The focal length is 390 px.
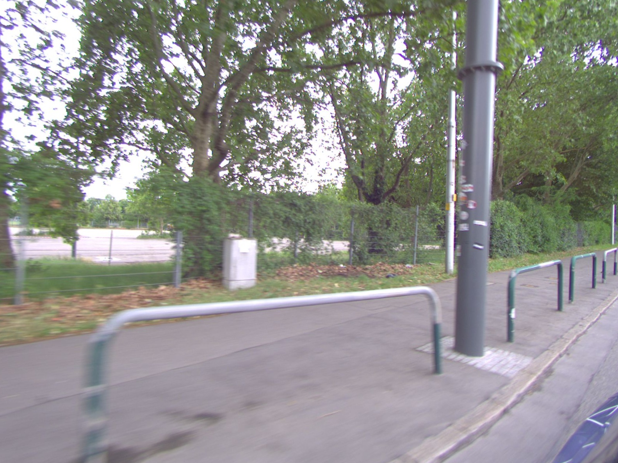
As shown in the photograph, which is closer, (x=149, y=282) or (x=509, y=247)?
(x=149, y=282)

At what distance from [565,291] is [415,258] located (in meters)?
5.48

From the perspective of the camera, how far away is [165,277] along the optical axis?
7.39 m

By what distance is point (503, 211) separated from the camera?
56.3 ft

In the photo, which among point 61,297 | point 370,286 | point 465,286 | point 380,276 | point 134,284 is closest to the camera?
point 61,297

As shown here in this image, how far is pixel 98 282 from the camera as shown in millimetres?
6899

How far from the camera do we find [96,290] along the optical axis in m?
6.09

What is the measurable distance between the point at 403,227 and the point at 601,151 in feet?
81.5

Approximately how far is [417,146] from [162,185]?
529 inches

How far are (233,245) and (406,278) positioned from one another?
461cm

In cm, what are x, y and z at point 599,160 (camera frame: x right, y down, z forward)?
(2159, -515, 3016)

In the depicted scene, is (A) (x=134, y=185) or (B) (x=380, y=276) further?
(B) (x=380, y=276)

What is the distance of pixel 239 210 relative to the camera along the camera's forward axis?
9125mm

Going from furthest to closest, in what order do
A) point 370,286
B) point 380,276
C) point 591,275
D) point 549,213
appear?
point 549,213
point 591,275
point 380,276
point 370,286

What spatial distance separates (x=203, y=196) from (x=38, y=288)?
3.14m

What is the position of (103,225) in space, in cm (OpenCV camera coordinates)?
(-335, -10, 612)

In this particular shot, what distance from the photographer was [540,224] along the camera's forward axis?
21.6 m

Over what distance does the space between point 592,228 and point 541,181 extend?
859 centimetres

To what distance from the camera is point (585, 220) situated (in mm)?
32791

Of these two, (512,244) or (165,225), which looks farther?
(512,244)

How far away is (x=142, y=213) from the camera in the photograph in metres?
6.54

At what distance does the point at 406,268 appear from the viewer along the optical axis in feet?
43.2

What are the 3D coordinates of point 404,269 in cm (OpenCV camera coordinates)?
(315, 120, 1305)
